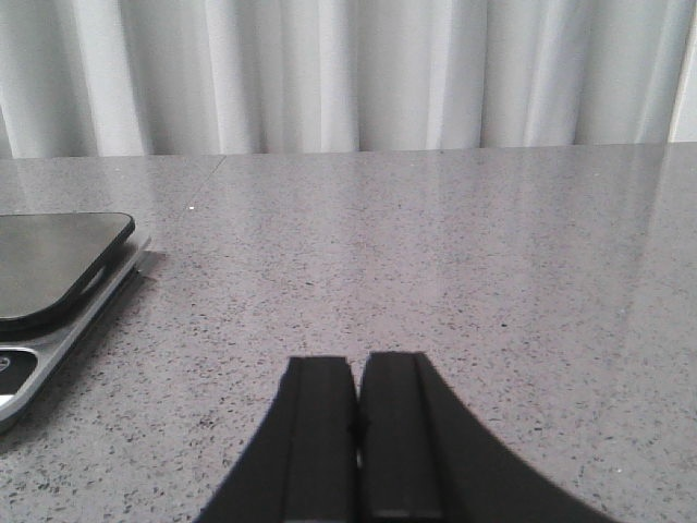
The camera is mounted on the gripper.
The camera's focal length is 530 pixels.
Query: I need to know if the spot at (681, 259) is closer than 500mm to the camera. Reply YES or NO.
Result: YES
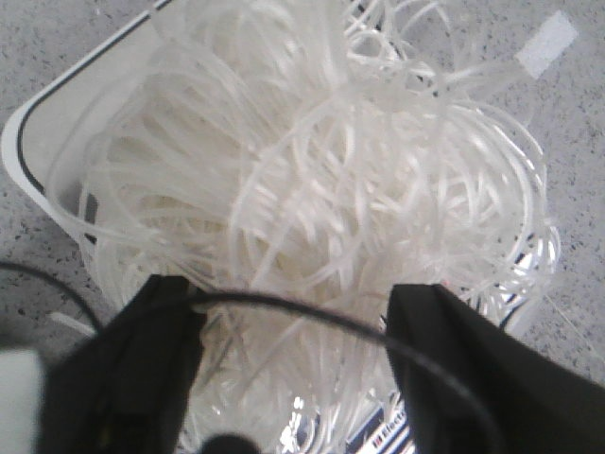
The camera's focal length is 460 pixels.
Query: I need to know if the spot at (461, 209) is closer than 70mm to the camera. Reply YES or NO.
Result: NO
